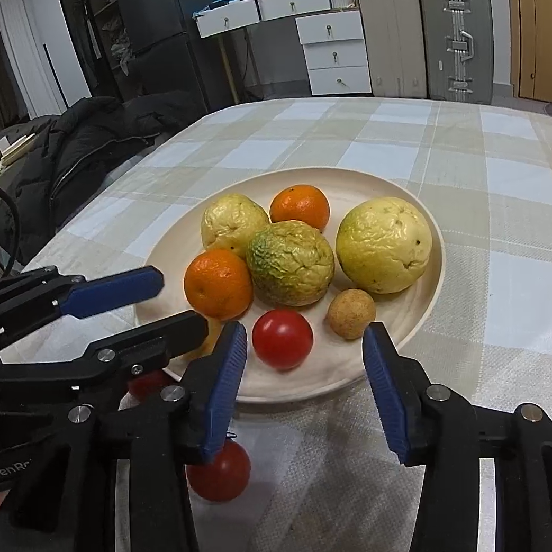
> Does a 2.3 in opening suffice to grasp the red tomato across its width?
yes
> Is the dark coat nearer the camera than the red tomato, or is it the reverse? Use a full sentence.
Of the dark coat and the red tomato, the one in front from the camera's view is the red tomato.
